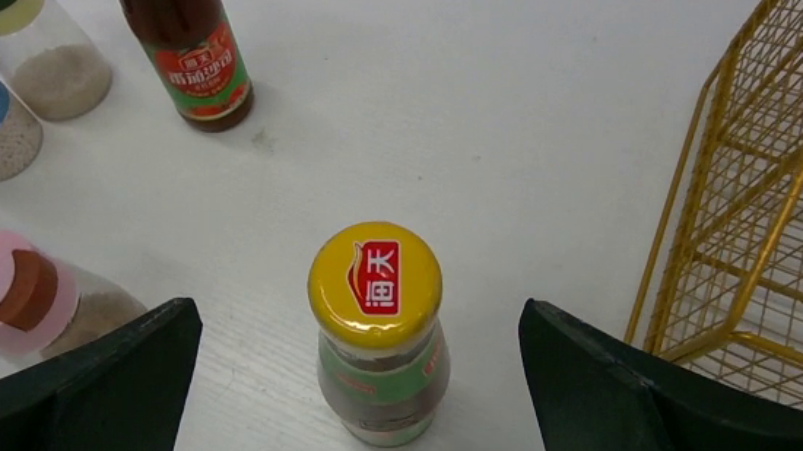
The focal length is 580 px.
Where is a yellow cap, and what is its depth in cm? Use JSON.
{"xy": [375, 276], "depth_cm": 13.7}
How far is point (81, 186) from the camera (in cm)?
37.3
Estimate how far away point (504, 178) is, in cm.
35.7
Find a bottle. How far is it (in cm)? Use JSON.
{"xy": [171, 0], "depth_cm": 28.9}
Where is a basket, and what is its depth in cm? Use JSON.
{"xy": [742, 291], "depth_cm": 19.3}
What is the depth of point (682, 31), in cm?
39.8
